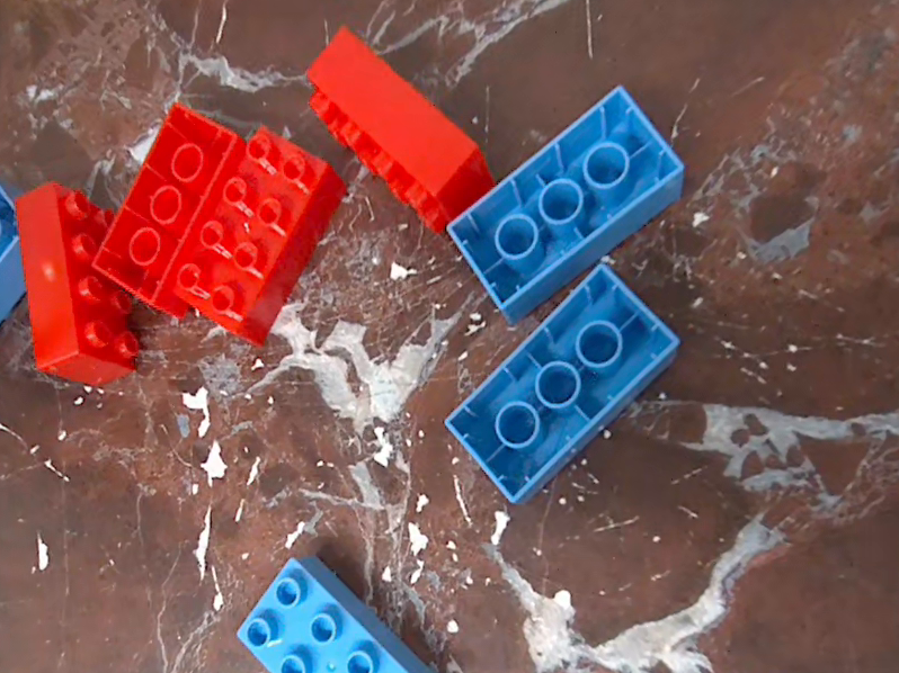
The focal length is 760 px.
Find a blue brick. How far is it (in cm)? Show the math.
Location: (596, 184)
Endpoints: (531, 159), (605, 254)
Apparent span = √((605 − 531)² + (254 − 159)²) = 120 px
Real span ≈ 3.7 cm
Distance = focal length × real span ÷ apparent span = 760 × 3.7 ÷ 120 = 23.4 cm
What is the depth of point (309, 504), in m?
0.270
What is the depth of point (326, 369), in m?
0.273
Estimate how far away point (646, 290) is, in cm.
24.1
